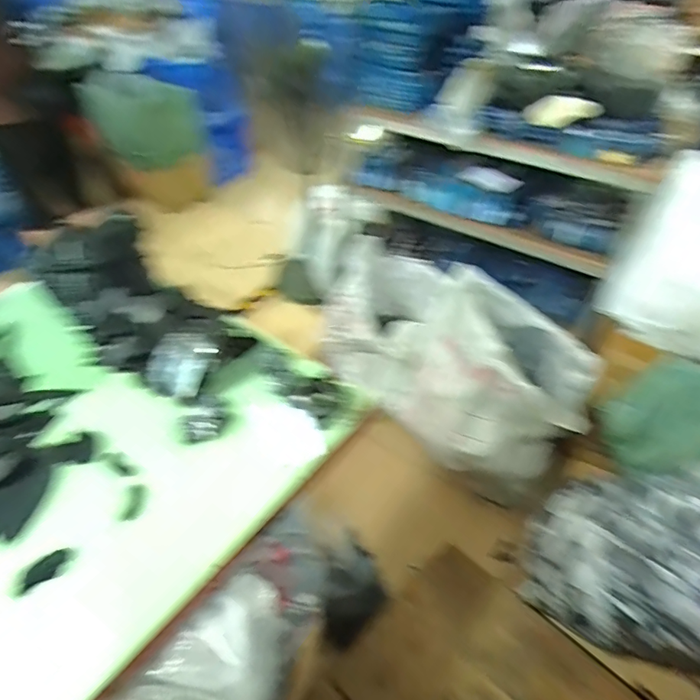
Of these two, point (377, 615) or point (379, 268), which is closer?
point (377, 615)

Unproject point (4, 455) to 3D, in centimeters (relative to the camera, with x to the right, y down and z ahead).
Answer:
(-62.2, 19.0, 85.0)

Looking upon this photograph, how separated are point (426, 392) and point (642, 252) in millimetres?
786

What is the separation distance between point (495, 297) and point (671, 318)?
1.758ft

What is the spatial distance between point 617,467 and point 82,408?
147.4 centimetres

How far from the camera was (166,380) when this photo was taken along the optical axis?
100.2 cm

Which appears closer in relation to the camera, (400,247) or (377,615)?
(377,615)

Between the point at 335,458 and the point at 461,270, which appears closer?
the point at 335,458

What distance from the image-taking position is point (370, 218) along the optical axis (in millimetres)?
2164

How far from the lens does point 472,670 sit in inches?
47.01

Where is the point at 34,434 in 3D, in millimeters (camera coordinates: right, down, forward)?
(-616, 165, 924)

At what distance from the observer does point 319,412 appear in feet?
3.276

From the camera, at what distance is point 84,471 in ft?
2.873

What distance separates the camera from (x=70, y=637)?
703 mm

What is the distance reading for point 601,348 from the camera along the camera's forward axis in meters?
1.545

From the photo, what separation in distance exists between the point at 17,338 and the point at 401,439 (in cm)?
117.8

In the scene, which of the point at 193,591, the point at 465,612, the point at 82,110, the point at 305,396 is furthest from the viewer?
the point at 82,110

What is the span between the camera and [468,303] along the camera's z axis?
1.670 m

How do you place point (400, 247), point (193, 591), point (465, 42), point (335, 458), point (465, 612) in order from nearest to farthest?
point (193, 591) → point (335, 458) → point (465, 612) → point (465, 42) → point (400, 247)

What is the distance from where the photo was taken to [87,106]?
2.336m

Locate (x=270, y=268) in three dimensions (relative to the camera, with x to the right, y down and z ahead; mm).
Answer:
(-411, -422, 2452)

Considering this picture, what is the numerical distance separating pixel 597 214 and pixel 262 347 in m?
1.115

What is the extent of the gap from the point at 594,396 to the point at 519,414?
0.261 m
